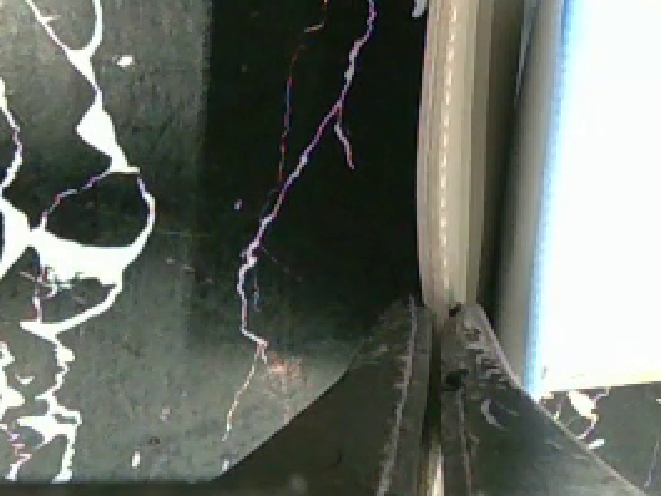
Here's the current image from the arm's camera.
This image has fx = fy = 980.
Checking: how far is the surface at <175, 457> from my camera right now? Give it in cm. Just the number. 18.8
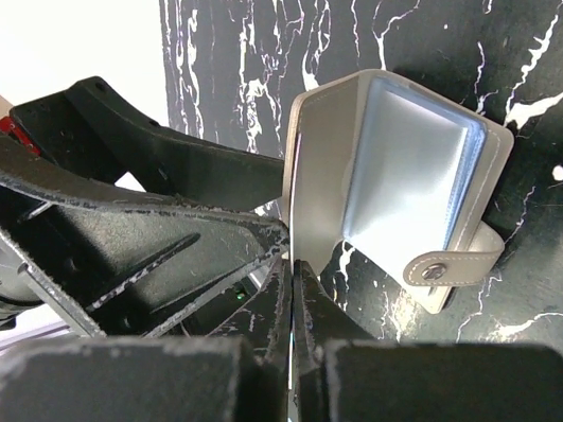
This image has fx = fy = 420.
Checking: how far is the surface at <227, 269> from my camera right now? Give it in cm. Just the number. 15.9
